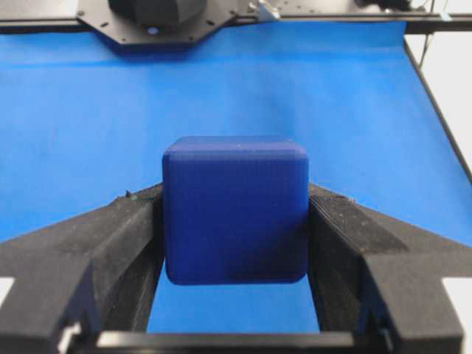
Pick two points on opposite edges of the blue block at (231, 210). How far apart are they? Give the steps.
Actual span ~ 4.2 cm
Edge pixels: (163, 210), (307, 210)
Apparent span = 307 - 163 = 144 px
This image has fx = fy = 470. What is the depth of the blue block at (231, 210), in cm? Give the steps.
Depth = focal length * actual span / apparent span = 470 * 4.2 / 144 = 13.7 cm
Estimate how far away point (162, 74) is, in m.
0.545
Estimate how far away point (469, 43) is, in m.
0.615
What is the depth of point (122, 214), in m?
0.128
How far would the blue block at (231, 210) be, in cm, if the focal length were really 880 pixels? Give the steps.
Depth = focal length * actual span / apparent span = 880 * 4.2 / 144 = 25.7 cm
